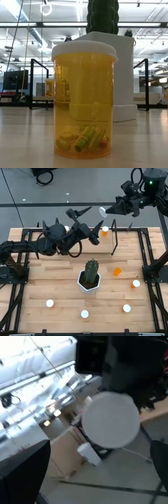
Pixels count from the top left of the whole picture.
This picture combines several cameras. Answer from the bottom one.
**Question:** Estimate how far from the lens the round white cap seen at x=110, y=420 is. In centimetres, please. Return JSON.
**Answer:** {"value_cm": 11.5}

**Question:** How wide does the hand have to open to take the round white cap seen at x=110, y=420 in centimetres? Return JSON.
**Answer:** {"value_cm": 4.4}

